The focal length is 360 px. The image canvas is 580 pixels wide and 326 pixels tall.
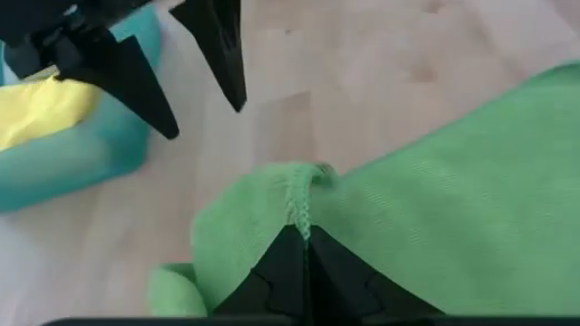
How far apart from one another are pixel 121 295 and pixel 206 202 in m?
0.085

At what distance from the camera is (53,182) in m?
0.298

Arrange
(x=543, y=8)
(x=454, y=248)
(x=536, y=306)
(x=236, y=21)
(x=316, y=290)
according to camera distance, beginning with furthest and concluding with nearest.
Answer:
(x=543, y=8) > (x=236, y=21) > (x=454, y=248) > (x=536, y=306) > (x=316, y=290)

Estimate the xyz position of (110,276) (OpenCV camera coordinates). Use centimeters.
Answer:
(-12.7, 8.0, 24.5)

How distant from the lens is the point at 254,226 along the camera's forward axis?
7.07 inches

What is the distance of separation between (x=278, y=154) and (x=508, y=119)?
5.81 inches

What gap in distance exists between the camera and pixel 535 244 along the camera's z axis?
17.9 cm

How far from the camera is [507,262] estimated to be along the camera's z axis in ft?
0.580

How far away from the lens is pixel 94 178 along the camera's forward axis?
303 millimetres

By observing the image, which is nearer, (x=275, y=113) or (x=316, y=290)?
(x=316, y=290)

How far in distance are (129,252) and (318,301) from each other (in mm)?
213

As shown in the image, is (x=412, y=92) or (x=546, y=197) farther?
(x=412, y=92)

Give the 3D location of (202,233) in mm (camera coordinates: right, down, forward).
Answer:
(-49, 39, 197)

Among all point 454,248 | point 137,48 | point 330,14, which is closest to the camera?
point 454,248

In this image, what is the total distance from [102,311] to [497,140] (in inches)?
10.68

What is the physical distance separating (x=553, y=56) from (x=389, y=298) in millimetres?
265

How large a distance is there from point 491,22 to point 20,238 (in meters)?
0.423

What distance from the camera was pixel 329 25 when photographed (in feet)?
1.143

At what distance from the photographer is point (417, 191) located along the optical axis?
21.6cm

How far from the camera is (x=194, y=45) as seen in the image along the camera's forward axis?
1.304ft

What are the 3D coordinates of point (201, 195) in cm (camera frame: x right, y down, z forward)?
(-6.7, 2.4, 26.7)

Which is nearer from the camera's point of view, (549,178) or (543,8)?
(549,178)

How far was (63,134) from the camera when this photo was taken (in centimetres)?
26.2
